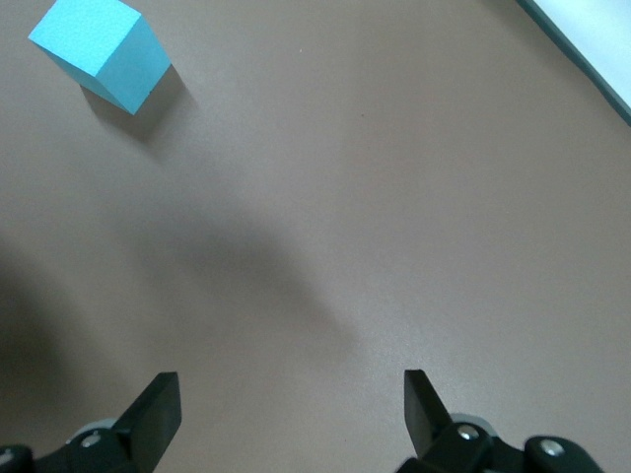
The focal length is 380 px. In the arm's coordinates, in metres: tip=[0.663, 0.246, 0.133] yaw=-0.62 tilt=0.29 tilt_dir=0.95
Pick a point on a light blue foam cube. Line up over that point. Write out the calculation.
Light blue foam cube: at (102, 41)
Going straight down, the gripper lands at: (302, 343)
Gap right in the picture ~ -0.141 m
Gap up in the picture ~ 0.218 m
Picture right, in the arm's axes = (cos(yaw), sin(yaw)) = (cos(-0.62), sin(-0.62)) = (0.814, -0.581)
Picture up, in the arm's axes = (-sin(yaw), cos(yaw)) = (0.581, 0.814)
Move = gap right * picture right + gap up * picture up = -0.141 * (0.814, -0.581) + 0.218 * (0.581, 0.814) = (0.012, 0.259) m
New position = tip + move = (0.663, 0.246) + (0.012, 0.259) = (0.675, 0.505) m
Length of the move = sqrt(0.012**2 + 0.259**2) = 0.259 m
Lined up already (within 0.02 m)? 0.259 >= 0.02, so no
